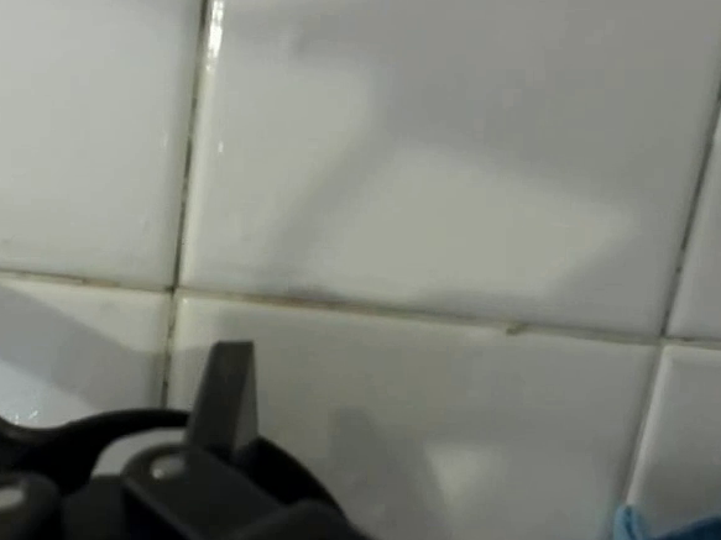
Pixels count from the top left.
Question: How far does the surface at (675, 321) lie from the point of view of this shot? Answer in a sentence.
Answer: The surface at (675, 321) sits about 20.8 centimeters away.

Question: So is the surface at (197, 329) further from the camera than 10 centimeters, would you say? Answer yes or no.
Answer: Yes

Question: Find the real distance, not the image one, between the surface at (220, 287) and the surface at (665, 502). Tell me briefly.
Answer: Looks like 11.9 centimeters.

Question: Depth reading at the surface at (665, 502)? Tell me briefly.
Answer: 22.1 centimeters.

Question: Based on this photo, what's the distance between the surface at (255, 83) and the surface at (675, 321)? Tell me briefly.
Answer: Looks like 10.8 centimeters.

